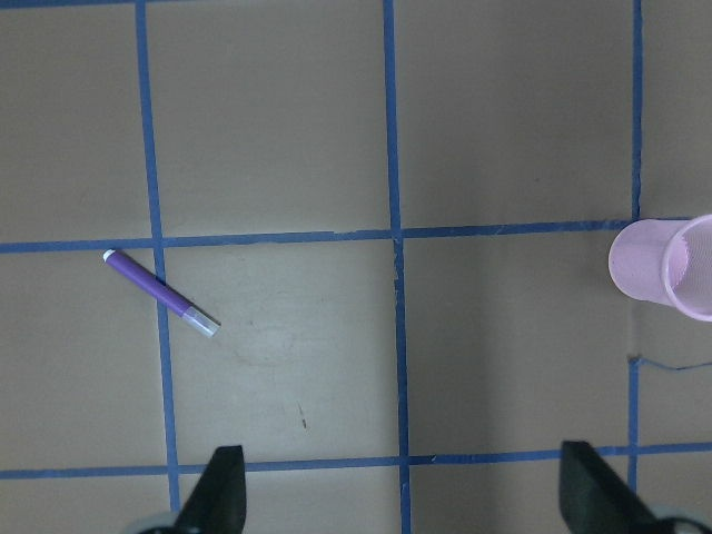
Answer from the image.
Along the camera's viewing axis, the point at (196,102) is 0.51 metres out.
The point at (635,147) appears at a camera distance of 0.51 metres.
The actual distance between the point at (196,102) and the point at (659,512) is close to 0.64 metres.
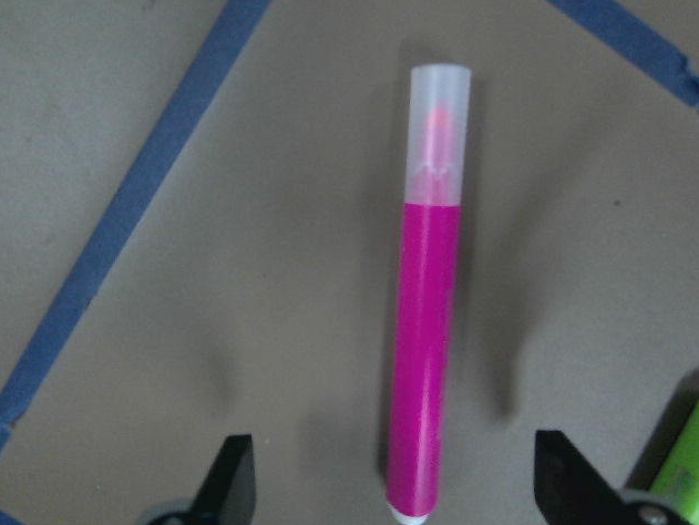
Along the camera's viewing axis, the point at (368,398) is 0.16 metres out.
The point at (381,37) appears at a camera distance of 0.14 metres.
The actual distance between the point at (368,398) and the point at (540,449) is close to 0.05 metres.
